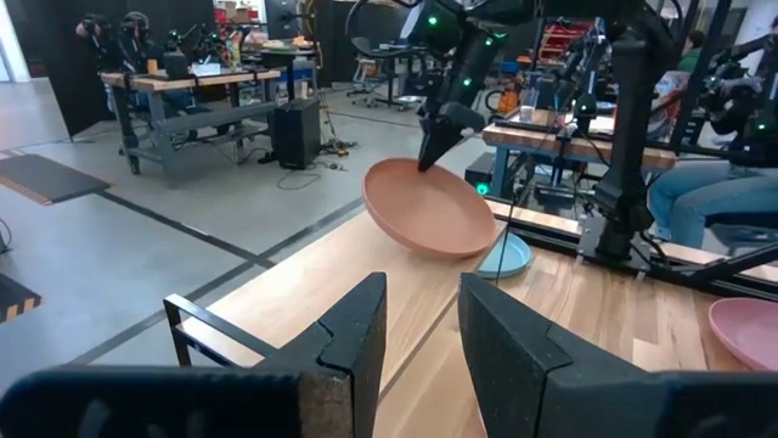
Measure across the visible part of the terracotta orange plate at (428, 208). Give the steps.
True span ≈ 19.8 cm
Opposite edges: (363, 191), (495, 227)
Span in pixels = sqrt((495 - 363)^2 + (227 - 191)^2) = 137 px
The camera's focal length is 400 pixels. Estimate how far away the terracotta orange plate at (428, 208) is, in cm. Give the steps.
Depth = focal length * true span / span in pixels = 400 * 19.8 / 137 = 57.8 cm
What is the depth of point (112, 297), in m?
1.997
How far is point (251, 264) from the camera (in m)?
2.323
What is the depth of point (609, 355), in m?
0.063
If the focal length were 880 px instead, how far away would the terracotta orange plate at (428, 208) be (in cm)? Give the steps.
Depth = focal length * true span / span in pixels = 880 * 19.8 / 137 = 127.2 cm
